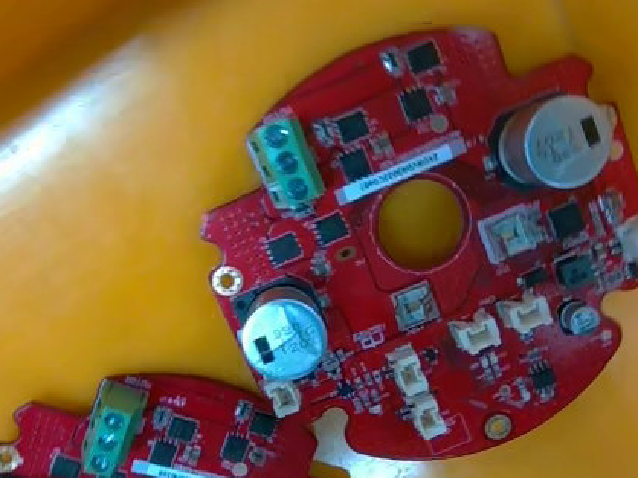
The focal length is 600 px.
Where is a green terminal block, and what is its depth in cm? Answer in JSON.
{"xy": [283, 156], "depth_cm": 10.8}
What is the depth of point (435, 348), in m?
0.132
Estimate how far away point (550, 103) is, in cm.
10.6
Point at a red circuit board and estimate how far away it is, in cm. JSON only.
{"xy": [469, 98], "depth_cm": 12.1}
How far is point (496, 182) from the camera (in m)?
0.124
